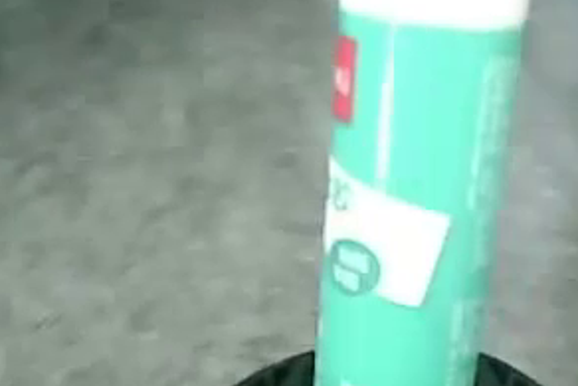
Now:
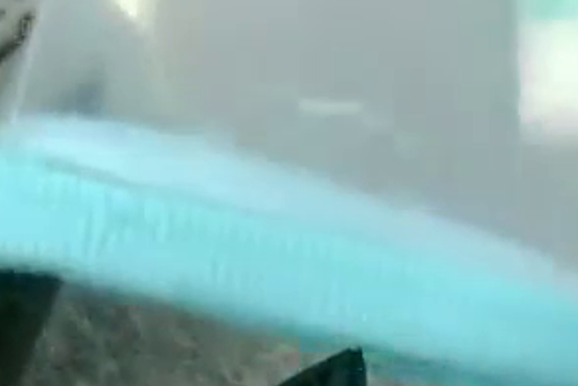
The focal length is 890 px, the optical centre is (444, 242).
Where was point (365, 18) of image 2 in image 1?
out of view
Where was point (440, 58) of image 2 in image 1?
out of view
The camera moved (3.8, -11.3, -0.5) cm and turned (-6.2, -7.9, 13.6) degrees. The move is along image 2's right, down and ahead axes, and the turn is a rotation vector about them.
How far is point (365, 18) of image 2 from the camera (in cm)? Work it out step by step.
In image 1: out of view, so can't triangulate
Estimated depth ~ 16.8 cm
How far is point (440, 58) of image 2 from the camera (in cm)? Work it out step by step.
In image 1: out of view, so can't triangulate
Estimated depth ~ 17.0 cm
